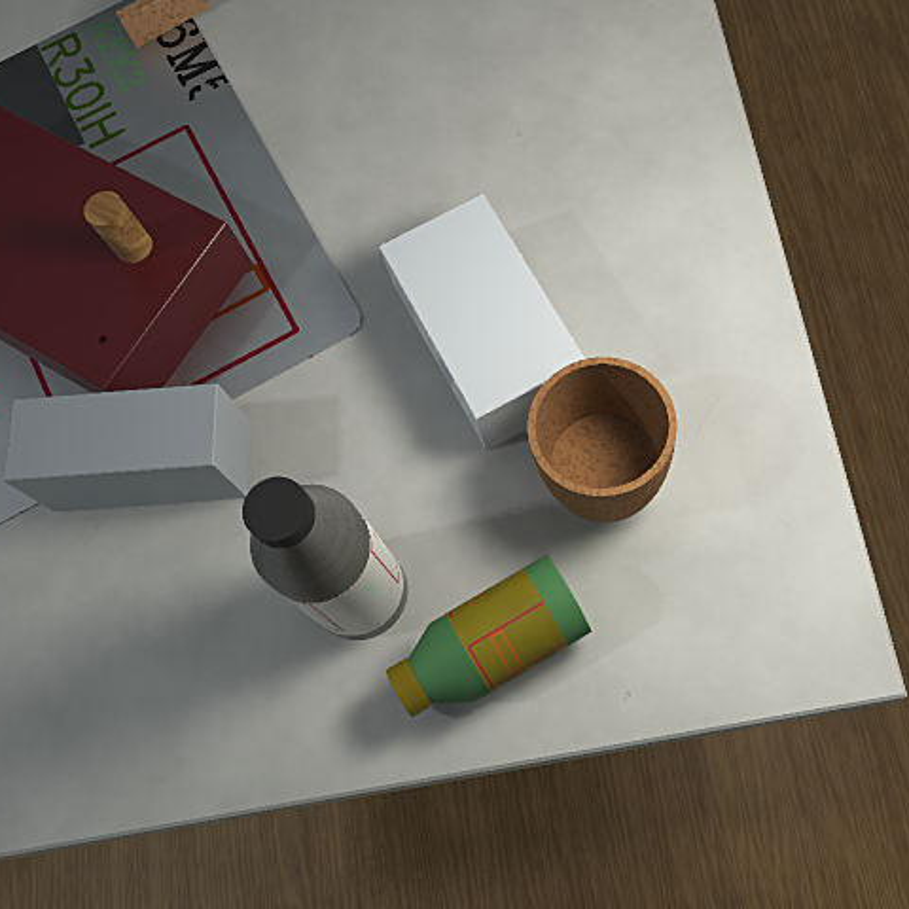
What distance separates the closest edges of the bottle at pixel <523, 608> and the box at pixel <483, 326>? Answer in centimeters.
8.2 centimeters.
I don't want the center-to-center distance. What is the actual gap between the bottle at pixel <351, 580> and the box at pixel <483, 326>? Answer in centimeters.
8.4 centimeters.
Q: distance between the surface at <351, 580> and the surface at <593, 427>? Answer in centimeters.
19.2 centimeters.
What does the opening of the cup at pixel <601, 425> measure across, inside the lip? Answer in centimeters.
7.2 centimeters.
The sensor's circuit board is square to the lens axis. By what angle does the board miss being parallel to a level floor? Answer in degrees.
21°.
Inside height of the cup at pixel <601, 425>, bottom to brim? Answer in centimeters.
6.3 centimeters.
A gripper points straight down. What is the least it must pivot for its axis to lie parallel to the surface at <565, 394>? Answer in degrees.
2°.
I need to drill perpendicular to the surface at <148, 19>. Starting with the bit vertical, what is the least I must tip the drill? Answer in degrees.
89°.
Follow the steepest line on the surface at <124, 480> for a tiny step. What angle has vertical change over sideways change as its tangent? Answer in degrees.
89°.
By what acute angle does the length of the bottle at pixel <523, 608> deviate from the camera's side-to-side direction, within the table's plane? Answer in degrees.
29°.
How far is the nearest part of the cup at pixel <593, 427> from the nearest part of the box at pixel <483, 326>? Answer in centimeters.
0.5 centimeters.
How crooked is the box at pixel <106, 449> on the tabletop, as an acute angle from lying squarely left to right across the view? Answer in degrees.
1°.
